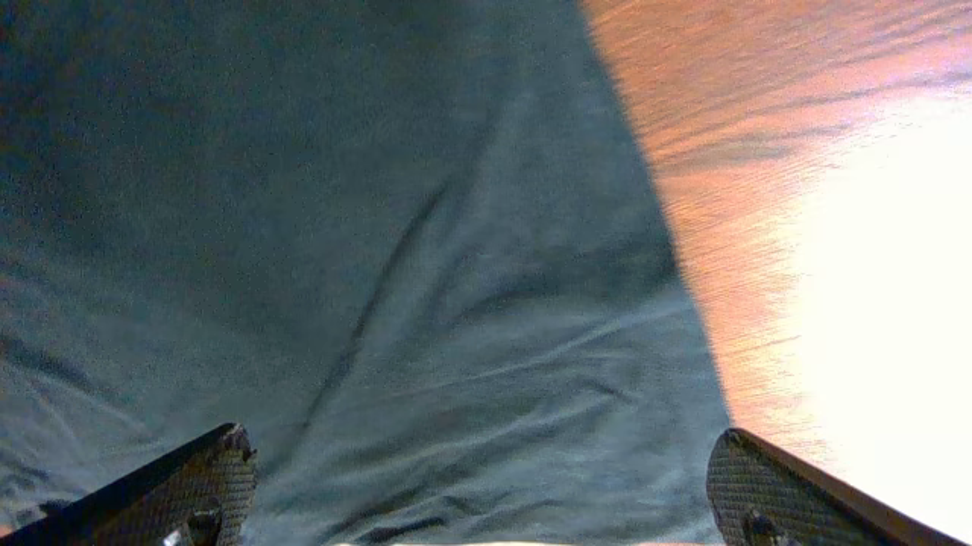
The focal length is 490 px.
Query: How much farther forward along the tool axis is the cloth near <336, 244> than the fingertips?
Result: 15.4 cm.
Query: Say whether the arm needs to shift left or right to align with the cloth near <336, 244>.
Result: Left.
